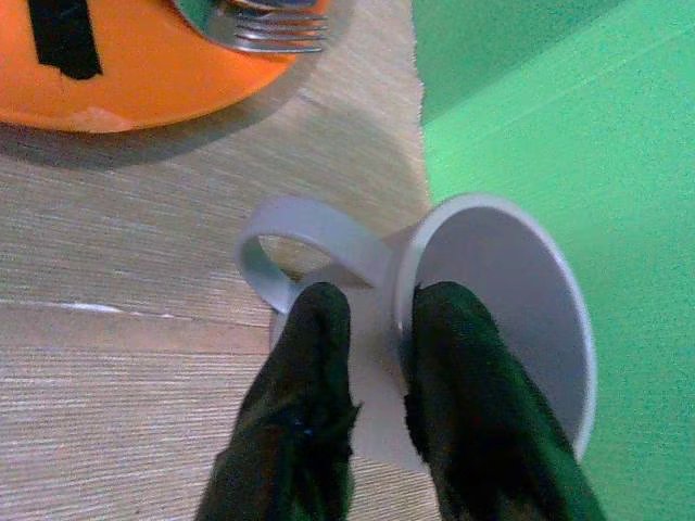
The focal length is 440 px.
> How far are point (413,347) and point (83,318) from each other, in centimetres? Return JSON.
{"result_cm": 11.0}
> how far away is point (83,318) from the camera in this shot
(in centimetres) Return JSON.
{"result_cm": 13.9}
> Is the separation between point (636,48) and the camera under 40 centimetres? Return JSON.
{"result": true}
